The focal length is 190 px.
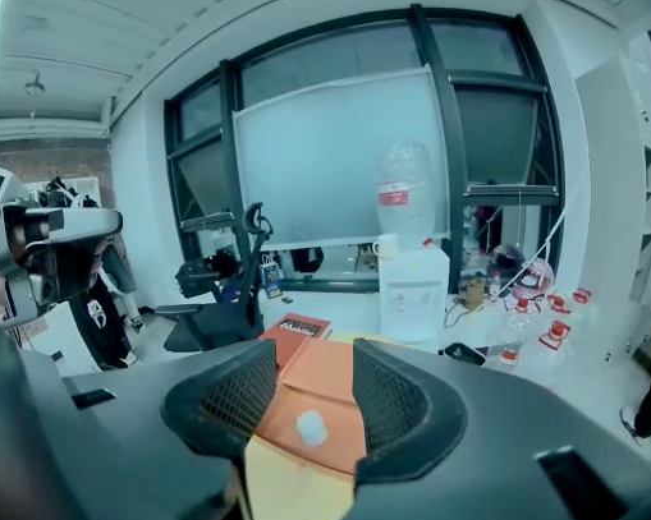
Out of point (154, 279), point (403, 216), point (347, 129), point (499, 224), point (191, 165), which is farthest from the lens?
point (154, 279)

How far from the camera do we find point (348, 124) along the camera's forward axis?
1166mm

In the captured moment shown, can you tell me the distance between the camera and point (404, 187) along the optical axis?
708 mm

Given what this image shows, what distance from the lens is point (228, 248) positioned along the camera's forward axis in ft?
6.189

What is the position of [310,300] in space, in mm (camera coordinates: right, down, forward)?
(-118, 319, 1484)

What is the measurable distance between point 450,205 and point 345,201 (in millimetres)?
717

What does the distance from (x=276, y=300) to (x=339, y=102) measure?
1578 mm

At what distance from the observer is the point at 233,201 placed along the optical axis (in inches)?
57.92

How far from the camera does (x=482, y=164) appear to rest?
1.106 meters

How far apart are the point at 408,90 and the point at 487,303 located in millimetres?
1508

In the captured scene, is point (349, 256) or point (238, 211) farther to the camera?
point (349, 256)

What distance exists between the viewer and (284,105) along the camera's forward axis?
3.960 feet

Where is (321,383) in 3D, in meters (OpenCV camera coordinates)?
(-0.006, 0.242, 0.345)

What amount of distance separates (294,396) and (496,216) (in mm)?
2027

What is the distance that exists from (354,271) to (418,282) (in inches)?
38.86

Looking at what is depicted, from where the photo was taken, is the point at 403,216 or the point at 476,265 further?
the point at 476,265

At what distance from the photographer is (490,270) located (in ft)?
4.575

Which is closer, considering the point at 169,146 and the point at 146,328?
the point at 169,146

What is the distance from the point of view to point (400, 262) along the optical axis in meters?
0.771

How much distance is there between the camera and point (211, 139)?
4.553 ft

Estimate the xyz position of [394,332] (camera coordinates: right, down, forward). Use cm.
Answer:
(33.7, 35.9, 89.8)

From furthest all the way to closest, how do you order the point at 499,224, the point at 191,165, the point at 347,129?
the point at 191,165, the point at 499,224, the point at 347,129

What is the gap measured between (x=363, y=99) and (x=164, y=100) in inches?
83.29
